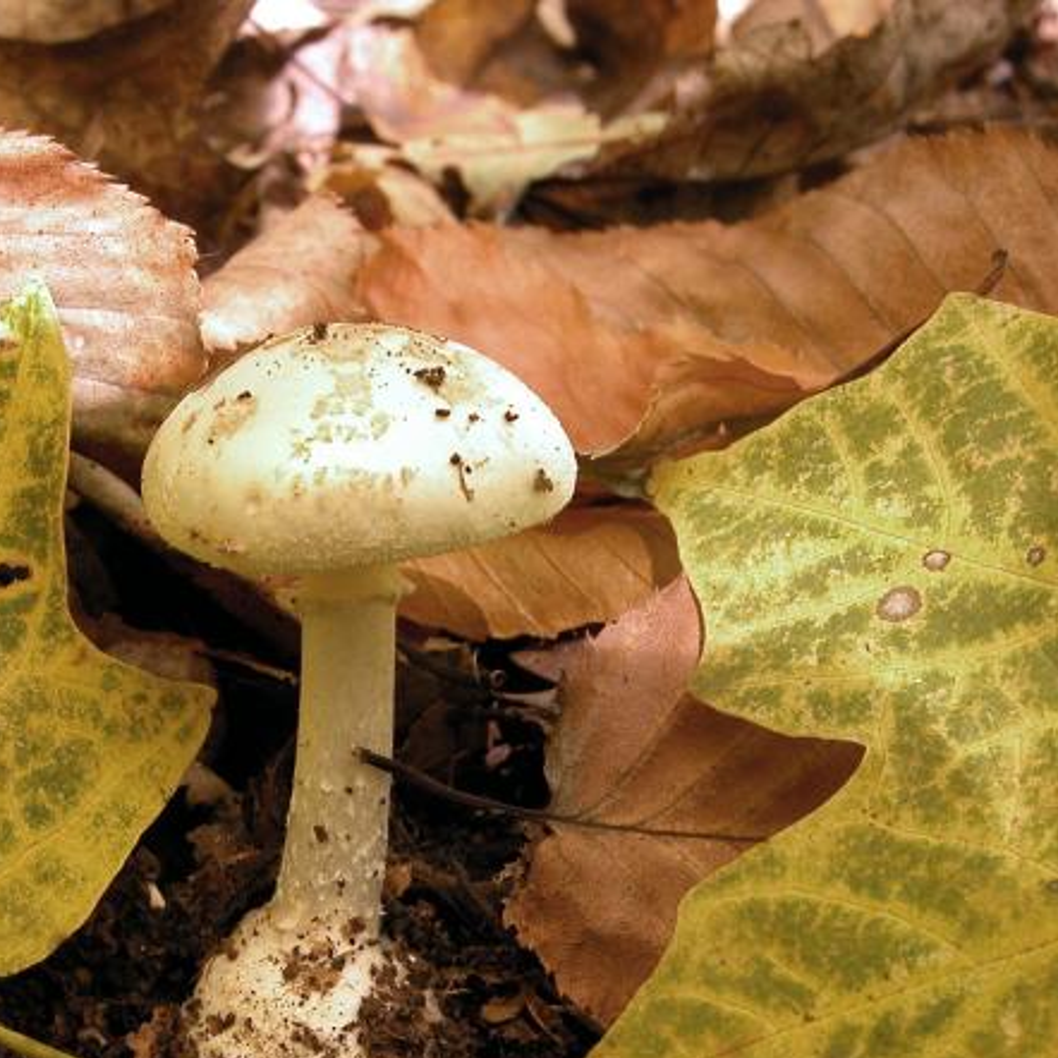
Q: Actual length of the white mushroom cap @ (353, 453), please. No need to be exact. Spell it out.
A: Five centimetres
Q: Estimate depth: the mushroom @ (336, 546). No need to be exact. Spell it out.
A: Thirty-two centimetres
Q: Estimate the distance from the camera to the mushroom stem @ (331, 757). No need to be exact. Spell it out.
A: Thirty-six centimetres
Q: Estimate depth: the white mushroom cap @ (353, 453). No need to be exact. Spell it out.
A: Thirty-two centimetres
